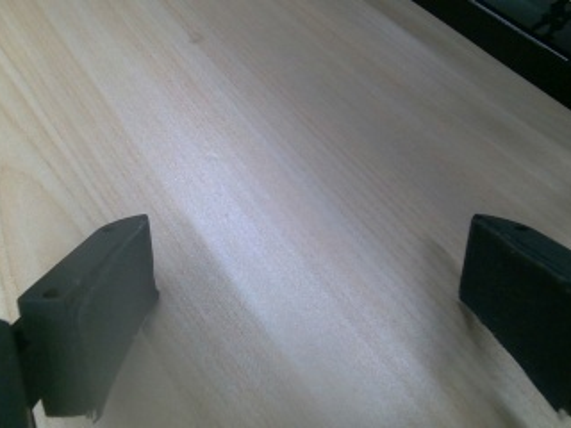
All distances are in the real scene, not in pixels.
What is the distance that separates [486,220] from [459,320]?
0.029 m

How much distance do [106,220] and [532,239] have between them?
107 millimetres

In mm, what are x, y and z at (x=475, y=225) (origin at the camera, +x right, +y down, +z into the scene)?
(41, 2, 85)

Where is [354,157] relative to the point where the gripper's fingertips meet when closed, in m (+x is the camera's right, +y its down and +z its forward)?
(0.017, -0.024, 0.010)

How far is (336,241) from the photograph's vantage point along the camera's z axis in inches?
4.30

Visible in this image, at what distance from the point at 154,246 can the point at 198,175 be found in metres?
0.026

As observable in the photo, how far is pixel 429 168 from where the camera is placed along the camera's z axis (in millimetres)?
121

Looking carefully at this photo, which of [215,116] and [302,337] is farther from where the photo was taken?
[215,116]

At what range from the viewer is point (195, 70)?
141 millimetres

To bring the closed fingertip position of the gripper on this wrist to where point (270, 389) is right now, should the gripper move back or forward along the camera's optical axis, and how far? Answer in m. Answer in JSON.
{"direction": "back", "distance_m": 0.022}

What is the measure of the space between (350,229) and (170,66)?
0.091 m

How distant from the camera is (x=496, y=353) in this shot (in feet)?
0.313

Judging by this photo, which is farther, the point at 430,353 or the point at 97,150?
the point at 97,150

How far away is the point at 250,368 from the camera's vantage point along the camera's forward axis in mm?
93

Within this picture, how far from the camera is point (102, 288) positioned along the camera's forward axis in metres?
0.064

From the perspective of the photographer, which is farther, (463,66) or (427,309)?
(463,66)

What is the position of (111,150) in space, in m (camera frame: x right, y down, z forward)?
(-0.056, -0.021, 0.123)

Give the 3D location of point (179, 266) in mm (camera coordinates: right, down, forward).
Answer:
(-29, 14, 105)

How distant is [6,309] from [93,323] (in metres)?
0.057

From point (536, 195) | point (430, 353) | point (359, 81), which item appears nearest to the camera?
point (430, 353)

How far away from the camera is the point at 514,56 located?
0.139 metres

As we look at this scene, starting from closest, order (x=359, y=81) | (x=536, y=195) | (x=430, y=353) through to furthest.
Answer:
(x=430, y=353) < (x=536, y=195) < (x=359, y=81)

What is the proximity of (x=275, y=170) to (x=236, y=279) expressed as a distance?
0.037m

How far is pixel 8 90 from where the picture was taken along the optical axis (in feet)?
0.446

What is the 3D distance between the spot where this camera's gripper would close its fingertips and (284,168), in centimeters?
2.3

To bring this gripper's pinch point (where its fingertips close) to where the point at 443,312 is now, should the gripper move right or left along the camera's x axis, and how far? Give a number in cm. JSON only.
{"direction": "right", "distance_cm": 3.5}

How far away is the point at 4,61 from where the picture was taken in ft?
0.470
